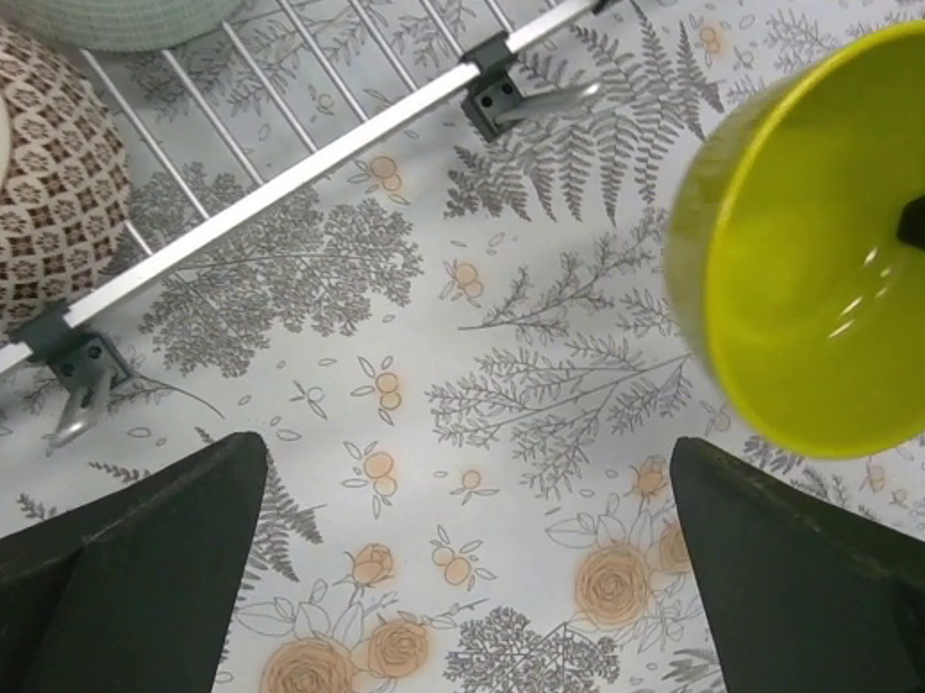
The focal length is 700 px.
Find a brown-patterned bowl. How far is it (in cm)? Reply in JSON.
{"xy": [20, 158], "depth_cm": 19.7}
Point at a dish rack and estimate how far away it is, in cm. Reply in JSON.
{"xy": [61, 340], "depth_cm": 21.8}
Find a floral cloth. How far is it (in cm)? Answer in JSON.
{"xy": [445, 340], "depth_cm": 31.8}
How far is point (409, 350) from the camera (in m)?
0.314
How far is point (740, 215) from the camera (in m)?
0.213
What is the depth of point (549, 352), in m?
0.329
